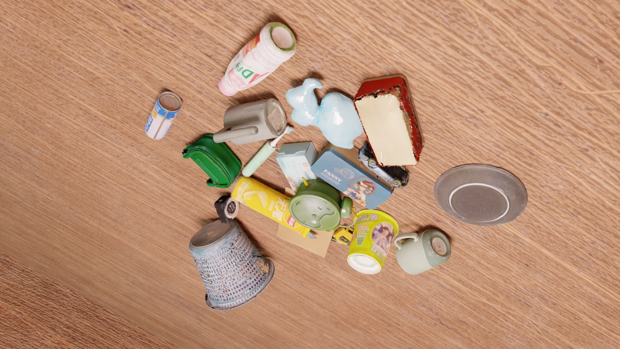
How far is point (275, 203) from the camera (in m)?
1.065
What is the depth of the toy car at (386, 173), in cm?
89.9
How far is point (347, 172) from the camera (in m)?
0.908
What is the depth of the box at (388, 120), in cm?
80.4
